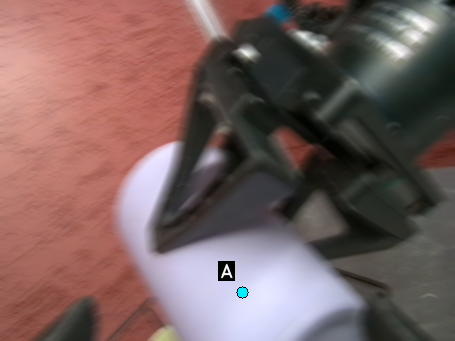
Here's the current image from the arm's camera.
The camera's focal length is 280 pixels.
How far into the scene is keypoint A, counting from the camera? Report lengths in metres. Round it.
0.10 metres.
